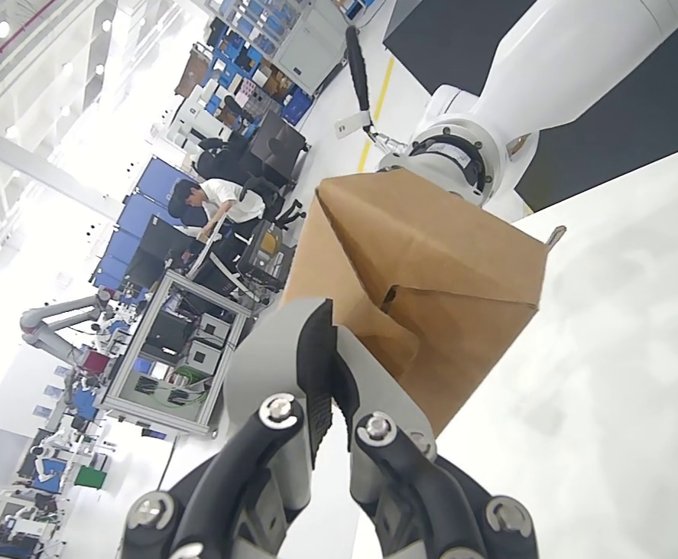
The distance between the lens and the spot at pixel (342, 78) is 538 centimetres.
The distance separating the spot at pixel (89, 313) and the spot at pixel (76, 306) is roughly 16 centimetres.
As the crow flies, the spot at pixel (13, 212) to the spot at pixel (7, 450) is 427 centimetres.
